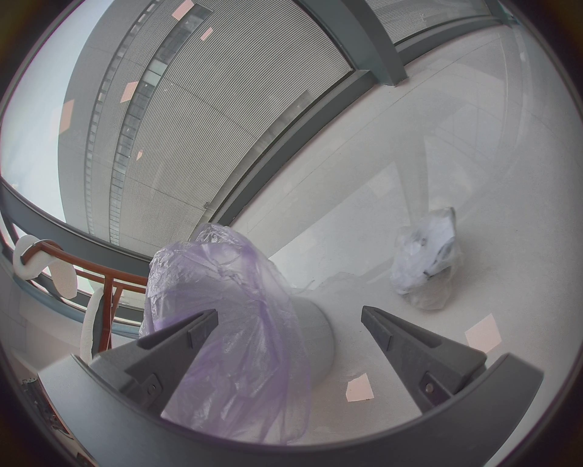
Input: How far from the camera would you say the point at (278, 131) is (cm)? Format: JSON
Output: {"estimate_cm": 49.7}
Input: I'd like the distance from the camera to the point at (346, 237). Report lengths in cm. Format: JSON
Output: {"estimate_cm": 27.4}
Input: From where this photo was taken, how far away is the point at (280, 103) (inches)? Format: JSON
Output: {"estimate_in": 16.7}
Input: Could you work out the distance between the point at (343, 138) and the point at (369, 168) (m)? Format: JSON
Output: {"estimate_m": 0.139}
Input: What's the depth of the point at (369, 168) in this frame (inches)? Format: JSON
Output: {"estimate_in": 11.1}
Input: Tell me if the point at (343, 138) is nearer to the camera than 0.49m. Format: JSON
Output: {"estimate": true}
